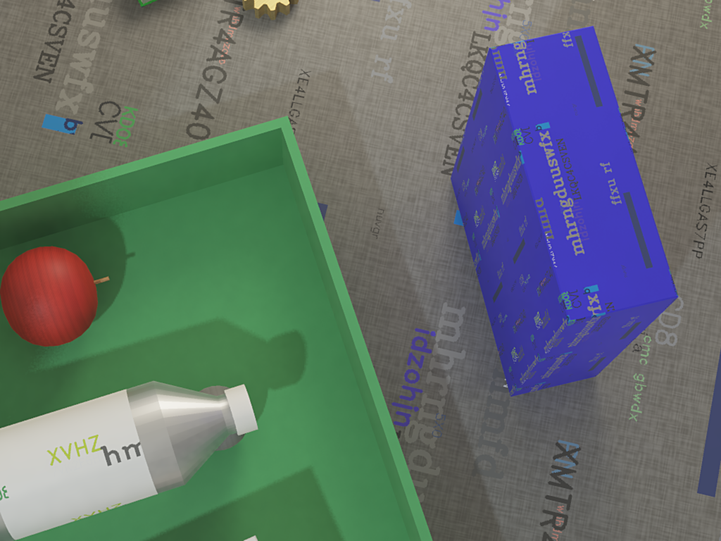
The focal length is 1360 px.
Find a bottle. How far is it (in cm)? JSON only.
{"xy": [110, 452], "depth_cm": 81.9}
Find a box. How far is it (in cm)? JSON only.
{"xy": [557, 213], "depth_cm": 74.0}
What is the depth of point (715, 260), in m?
0.969
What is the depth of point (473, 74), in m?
1.001
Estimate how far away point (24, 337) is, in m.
0.894
